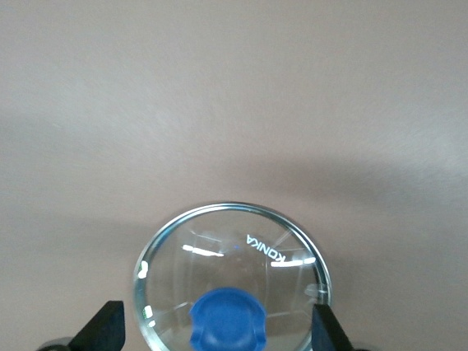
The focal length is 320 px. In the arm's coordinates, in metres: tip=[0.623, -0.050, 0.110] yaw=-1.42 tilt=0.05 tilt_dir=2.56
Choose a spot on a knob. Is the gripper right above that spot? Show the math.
Knob: at (225, 325)
Going straight down, the gripper lands at: (230, 257)
Offset right in the image ≈ -0.001 m
Offset up in the image ≈ -0.035 m
Image right, in the arm's axes = (cos(yaw), sin(yaw)) = (cos(-1.42), sin(-1.42)) = (0.150, -0.989)
Image up, in the arm's axes = (-sin(yaw), cos(yaw)) = (0.989, 0.150)
Move = offset right × image right + offset up × image up = -0.001 × (0.150, -0.989) + (-0.035) × (0.989, 0.150) = (-0.035, -0.004) m
Goal = tip + move = (0.623, -0.050) + (-0.035, -0.004) = (0.588, -0.054) m
Length of the move = √((-0.035)² + (-0.004)²) = 0.035 m
Lined up (within 0.02 m)? 0.035 ≥ 0.02, so no
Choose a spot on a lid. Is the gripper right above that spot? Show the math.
Lid: at (244, 247)
Going straight down, the gripper lands at: (230, 257)
Offset right in the image ≈ 0.012 m
Offset up in the image ≈ 0.008 m
Image right, in the arm's axes = (cos(yaw), sin(yaw)) = (cos(-1.42), sin(-1.42)) = (0.150, -0.989)
Image up, in the arm's axes = (-sin(yaw), cos(yaw)) = (0.989, 0.150)
Move = offset right × image right + offset up × image up = 0.012 × (0.150, -0.989) + 0.008 × (0.989, 0.150) = (0.010, -0.011) m
Goal = tip + move = (0.623, -0.050) + (0.010, -0.011) = (0.633, -0.061) m
Length of the move = √(0.010² + (-0.011)²) = 0.015 m
Lined up (within 0.02 m)? 0.015 < 0.02, so yes
